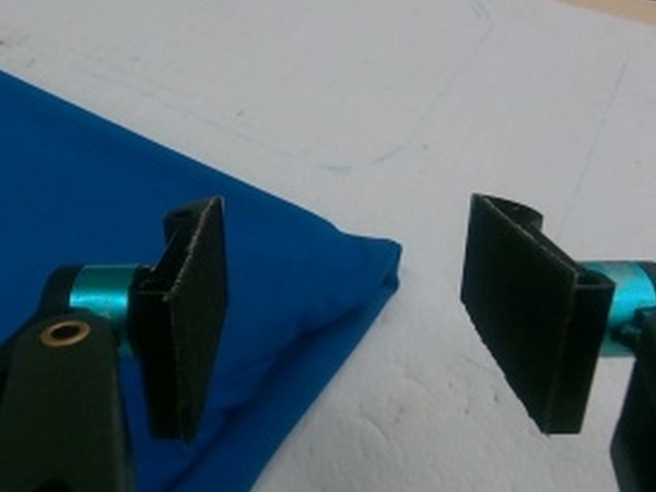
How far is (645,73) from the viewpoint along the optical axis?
277mm

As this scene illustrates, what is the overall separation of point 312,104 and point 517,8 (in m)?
0.156

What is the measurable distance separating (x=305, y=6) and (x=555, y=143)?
6.62 inches

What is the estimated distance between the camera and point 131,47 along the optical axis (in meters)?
0.279

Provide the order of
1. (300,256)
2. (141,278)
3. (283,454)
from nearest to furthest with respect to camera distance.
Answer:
(141,278) → (283,454) → (300,256)

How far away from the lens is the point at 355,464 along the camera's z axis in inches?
5.84

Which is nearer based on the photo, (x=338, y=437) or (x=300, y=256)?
(x=338, y=437)

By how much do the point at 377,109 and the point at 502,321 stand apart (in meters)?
0.171

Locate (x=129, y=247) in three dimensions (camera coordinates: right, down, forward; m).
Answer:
(-0.073, 0.000, 0.187)

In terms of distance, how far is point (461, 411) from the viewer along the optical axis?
159 millimetres

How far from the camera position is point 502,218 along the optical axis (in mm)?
98

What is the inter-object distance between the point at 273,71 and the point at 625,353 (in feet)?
0.740

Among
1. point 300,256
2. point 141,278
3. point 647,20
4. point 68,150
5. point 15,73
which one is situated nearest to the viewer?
point 141,278

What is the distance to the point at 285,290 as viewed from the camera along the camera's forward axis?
0.176 m

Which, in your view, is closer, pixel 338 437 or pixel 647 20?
pixel 338 437

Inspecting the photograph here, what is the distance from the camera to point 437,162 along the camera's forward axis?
228 millimetres

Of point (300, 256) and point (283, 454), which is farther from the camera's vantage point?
point (300, 256)

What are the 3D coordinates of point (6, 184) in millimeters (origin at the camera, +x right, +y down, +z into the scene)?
(-131, -25, 204)

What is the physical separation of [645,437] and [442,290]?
0.115 meters

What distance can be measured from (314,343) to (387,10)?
224mm

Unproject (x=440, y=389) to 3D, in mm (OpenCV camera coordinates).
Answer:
(34, 44, 164)

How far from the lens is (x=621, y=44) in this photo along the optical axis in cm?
29.4

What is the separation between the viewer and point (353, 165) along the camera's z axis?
0.738ft
